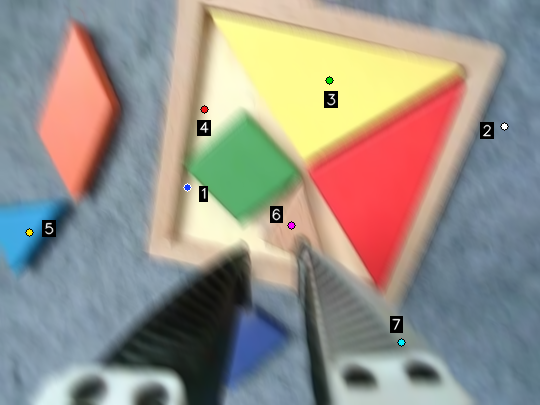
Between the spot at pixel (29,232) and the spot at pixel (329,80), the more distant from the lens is the spot at pixel (29,232).
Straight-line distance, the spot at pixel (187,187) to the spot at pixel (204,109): 0.036 metres.
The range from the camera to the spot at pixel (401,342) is 0.081 metres.
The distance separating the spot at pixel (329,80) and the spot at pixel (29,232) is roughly 0.151 metres.
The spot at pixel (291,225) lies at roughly 0.160 metres from the camera.
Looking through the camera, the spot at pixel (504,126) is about 0.158 metres away.
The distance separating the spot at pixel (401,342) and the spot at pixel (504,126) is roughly 0.120 metres.
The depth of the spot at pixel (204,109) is 0.161 metres.
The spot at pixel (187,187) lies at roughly 0.174 metres from the camera.
